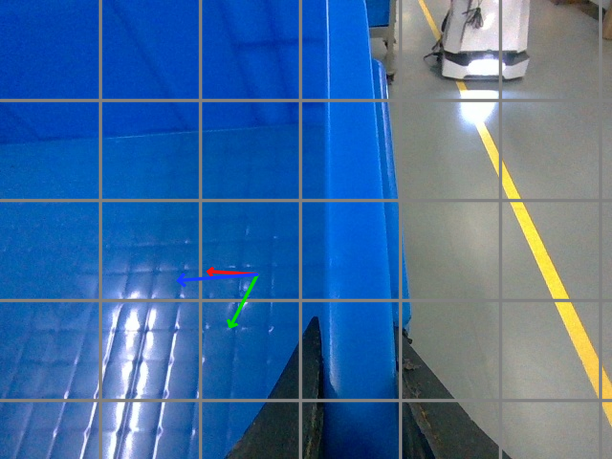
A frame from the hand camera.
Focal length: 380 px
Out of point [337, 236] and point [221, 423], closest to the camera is point [337, 236].
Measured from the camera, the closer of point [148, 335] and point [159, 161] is point [148, 335].
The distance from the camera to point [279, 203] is 29.0 centimeters.
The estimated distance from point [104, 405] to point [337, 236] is 21.0 centimeters.
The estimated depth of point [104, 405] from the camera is 22.7 centimeters.
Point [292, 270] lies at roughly 26.7 centimeters from the camera.
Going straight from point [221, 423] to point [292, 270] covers 10.5 centimeters.
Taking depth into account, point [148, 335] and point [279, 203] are 12.8 centimeters apart.
